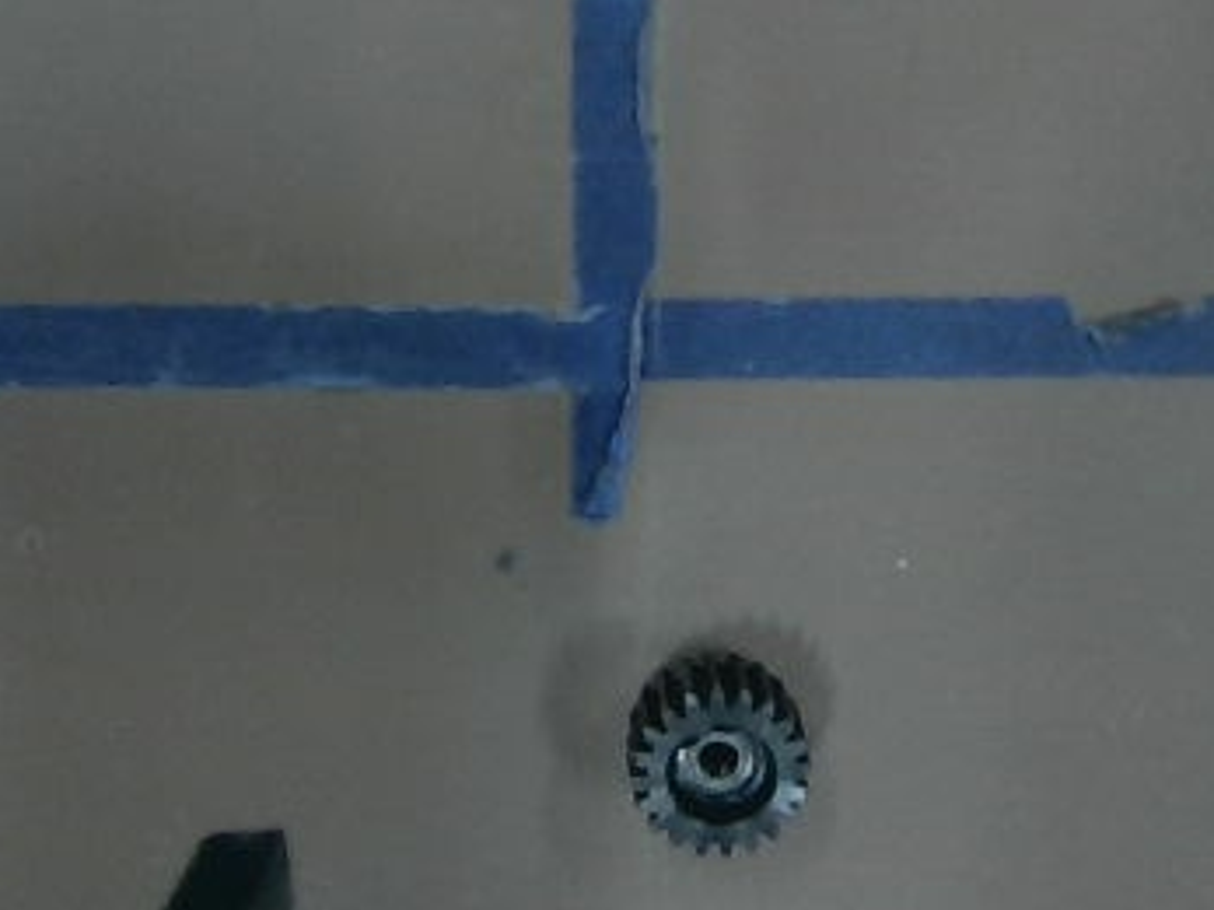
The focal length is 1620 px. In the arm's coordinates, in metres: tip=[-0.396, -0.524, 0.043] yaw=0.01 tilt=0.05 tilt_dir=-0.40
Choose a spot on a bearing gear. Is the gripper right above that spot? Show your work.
Bearing gear: at (718, 747)
Going straight down, the gripper lands at: (741, 715)
Offset right in the image: about -0.002 m
Offset up in the image: about -0.005 m
Image right, in the arm's axes = (cos(yaw), sin(yaw)) = (cos(0.01), sin(0.01)) = (1.000, 0.010)
Image up, in the arm's axes = (-sin(yaw), cos(yaw)) = (-0.010, 1.000)
Move = offset right * image right + offset up * image up = -0.002 * (1.000, 0.010) + (-0.005) * (-0.010, 1.000) = (-0.002, -0.005) m
New position = tip + move = (-0.396, -0.524) + (-0.002, -0.005) = (-0.398, -0.529) m
Length of the move = sqrt((-0.002)^2 + (-0.005)^2) = 0.005 m
Lined up (within 0.02 m)? 0.005 < 0.02, so yes
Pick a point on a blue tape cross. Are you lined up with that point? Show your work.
Blue tape cross: at (613, 348)
Going straight down, the gripper lands at: (741, 715)
Offset right in the image: about -0.015 m
Offset up in the image: about 0.044 m
Image right, in the arm's axes = (cos(yaw), sin(yaw)) = (cos(0.01), sin(0.01)) = (1.000, 0.010)
Image up, in the arm's axes = (-sin(yaw), cos(yaw)) = (-0.010, 1.000)
Move = offset right * image right + offset up * image up = -0.015 * (1.000, 0.010) + 0.044 * (-0.010, 1.000) = (-0.015, 0.044) m
New position = tip + move = (-0.396, -0.524) + (-0.015, 0.044) = (-0.411, -0.480) m
Length of the move = sqrt((-0.015)^2 + 0.044^2) = 0.046 m
Lined up (within 0.02 m)? 0.046 >= 0.02, so no
